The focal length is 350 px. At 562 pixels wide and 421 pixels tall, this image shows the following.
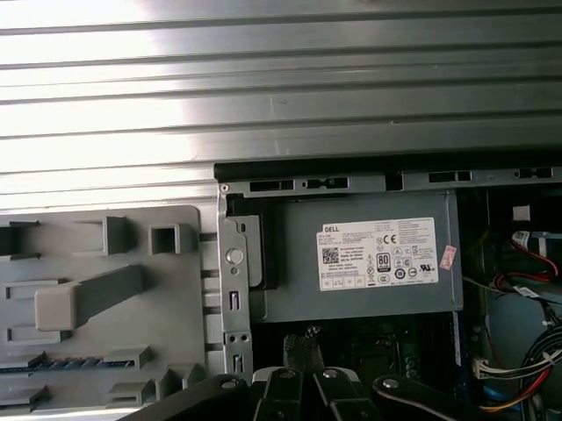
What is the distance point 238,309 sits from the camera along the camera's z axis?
0.683 feet

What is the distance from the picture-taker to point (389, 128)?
38.7 centimetres

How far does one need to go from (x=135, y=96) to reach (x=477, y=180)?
0.34 metres

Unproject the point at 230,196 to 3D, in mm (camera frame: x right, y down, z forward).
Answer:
(-30, -11, 214)

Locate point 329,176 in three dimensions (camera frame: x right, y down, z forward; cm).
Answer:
(3.1, -2.4, 21.5)

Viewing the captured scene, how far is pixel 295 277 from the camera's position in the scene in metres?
0.22

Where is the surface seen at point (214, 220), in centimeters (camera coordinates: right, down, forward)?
(-7.1, 0.6, 37.9)

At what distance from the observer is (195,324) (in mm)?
370

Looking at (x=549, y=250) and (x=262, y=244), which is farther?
(x=549, y=250)

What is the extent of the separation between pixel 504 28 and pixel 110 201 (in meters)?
0.48

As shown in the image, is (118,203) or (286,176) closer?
(286,176)

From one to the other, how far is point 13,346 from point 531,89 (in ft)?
2.08

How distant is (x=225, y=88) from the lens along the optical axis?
0.38 metres

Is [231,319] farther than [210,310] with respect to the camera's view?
No

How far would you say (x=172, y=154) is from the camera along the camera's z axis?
0.38 metres

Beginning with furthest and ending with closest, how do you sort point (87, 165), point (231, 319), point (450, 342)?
point (87, 165) > point (450, 342) > point (231, 319)

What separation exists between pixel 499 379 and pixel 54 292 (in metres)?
0.40

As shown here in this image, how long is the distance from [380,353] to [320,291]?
0.18 m

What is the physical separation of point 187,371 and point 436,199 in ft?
0.95

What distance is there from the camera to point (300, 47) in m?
0.39

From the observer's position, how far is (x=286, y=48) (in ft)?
1.27

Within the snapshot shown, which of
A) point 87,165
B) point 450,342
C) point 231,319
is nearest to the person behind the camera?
point 231,319

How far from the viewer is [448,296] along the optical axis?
8.83 inches
